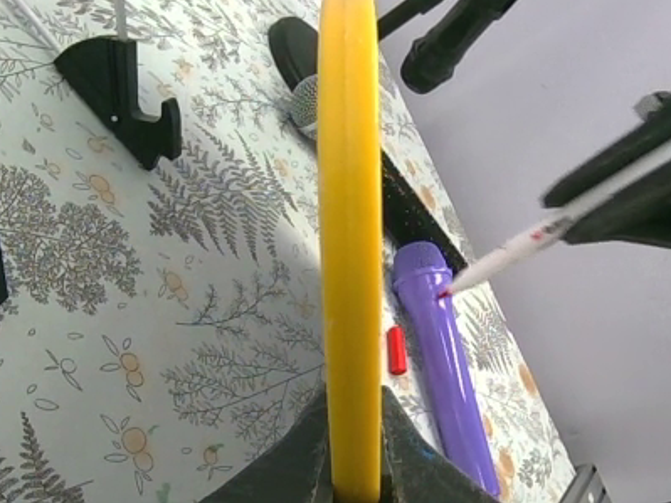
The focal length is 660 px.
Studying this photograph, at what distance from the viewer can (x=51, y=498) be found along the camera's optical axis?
0.772ft

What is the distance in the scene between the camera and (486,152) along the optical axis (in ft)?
2.77

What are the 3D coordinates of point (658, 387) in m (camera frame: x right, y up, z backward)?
(0.377, -0.158, -0.740)

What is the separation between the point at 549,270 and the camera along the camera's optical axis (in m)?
0.80

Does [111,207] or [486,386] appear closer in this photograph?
[111,207]

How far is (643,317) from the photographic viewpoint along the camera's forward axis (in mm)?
748

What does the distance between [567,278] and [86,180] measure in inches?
24.31

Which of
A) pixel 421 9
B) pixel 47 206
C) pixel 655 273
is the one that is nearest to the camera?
pixel 47 206

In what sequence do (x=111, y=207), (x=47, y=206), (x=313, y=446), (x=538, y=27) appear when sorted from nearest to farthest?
(x=313, y=446), (x=47, y=206), (x=111, y=207), (x=538, y=27)

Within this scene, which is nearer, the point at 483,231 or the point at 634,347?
the point at 634,347

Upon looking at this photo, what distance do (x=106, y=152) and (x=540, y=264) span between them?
592mm

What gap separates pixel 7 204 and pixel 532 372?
0.68 metres

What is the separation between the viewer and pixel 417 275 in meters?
0.54

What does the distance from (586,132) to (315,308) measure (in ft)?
1.62

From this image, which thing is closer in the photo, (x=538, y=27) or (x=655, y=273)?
(x=655, y=273)

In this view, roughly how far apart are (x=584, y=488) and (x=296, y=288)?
484 millimetres

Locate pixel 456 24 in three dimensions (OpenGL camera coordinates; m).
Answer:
(0.110, 0.204, -0.612)

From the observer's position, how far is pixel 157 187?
37.2cm

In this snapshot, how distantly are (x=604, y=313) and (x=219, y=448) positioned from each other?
1.947 ft

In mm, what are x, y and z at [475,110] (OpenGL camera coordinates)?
(178, 179, -854)

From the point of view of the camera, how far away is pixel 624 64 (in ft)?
2.51

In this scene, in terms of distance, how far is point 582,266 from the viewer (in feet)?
2.57

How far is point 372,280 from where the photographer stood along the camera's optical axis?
0.07 metres
